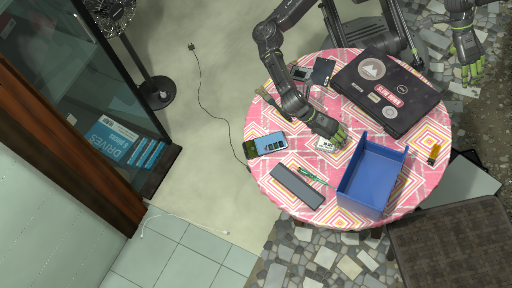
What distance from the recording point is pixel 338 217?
5.125 feet

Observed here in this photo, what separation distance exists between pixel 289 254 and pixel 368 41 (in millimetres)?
1022

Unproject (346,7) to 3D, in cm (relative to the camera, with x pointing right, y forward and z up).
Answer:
(51.7, 275.6, 78.0)

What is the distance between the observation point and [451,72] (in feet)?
8.067

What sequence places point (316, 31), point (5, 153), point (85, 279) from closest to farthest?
point (5, 153) < point (85, 279) < point (316, 31)

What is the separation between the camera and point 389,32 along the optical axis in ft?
7.163

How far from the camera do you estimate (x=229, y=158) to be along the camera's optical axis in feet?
7.942

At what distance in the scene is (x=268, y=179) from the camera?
1.660m

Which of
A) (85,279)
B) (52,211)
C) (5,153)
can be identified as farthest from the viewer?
(85,279)

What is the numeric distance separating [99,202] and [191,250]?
50.3 centimetres

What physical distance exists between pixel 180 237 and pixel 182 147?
47.2cm

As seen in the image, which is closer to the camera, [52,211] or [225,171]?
[52,211]

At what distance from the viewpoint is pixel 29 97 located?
4.758 ft

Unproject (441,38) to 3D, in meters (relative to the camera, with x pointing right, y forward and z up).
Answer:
(0.986, 2.563, 0.561)

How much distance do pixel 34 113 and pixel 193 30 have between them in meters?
1.507

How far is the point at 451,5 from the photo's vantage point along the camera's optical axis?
137.0cm

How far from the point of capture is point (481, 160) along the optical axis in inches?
87.56

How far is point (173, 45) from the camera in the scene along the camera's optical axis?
281.6cm

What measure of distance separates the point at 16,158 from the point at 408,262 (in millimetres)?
1335

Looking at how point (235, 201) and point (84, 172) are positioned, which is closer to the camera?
point (84, 172)

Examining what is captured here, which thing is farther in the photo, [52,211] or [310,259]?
[310,259]

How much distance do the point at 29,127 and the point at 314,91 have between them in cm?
97.8

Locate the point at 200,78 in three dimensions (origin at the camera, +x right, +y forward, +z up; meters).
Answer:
(-0.308, 2.677, 0.364)
